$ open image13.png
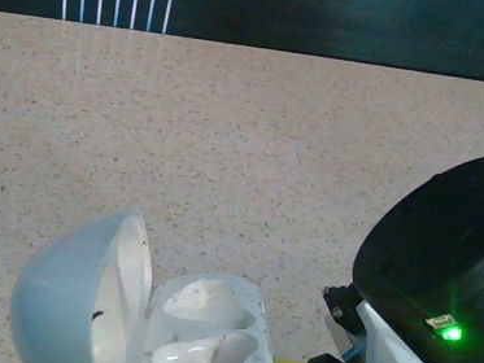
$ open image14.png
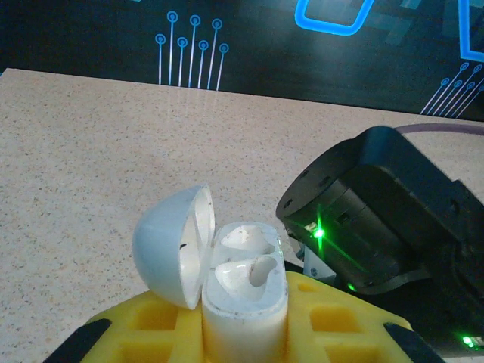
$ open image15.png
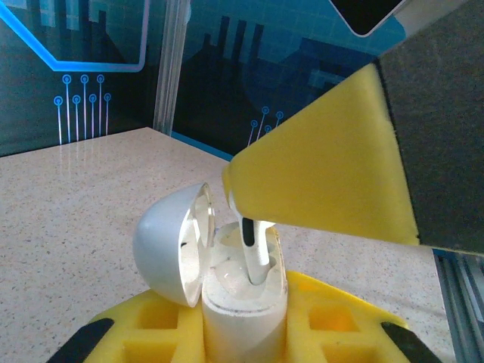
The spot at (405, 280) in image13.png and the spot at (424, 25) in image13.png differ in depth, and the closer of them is the spot at (405, 280) in image13.png.
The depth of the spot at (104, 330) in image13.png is 7 centimeters.
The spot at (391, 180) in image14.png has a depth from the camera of 12 centimeters.
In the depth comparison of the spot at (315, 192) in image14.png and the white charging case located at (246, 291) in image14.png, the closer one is the white charging case located at (246, 291) in image14.png.
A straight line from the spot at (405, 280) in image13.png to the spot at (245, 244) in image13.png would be 28 centimeters long.
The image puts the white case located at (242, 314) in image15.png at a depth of 6 centimeters.
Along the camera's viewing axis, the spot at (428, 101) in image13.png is 64 centimeters out.
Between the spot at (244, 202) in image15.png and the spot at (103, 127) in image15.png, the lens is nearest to the spot at (244, 202) in image15.png.
